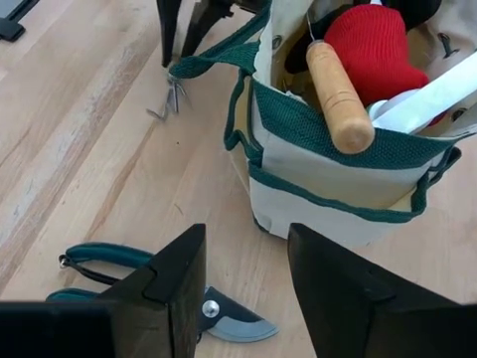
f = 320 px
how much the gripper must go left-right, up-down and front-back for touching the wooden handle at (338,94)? 45 mm right; 42 mm up; 52 mm forward
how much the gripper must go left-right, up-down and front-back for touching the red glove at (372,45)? 82 mm right; 65 mm up; 108 mm forward
